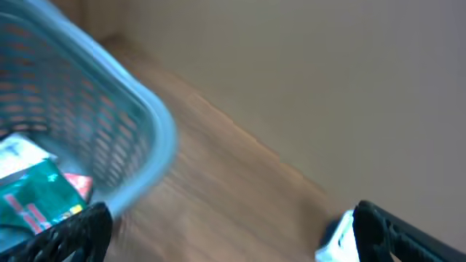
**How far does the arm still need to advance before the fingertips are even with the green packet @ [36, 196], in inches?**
7.5 in along the approach axis.

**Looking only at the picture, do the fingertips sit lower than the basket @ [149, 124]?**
Yes.

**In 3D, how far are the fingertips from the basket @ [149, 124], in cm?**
Estimated at 18.4 cm.

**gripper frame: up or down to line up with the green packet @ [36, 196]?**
Shift down.

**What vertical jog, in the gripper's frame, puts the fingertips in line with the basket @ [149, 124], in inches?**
It's 1.2 in down.

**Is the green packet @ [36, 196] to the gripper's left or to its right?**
Left, as far as I can tell.

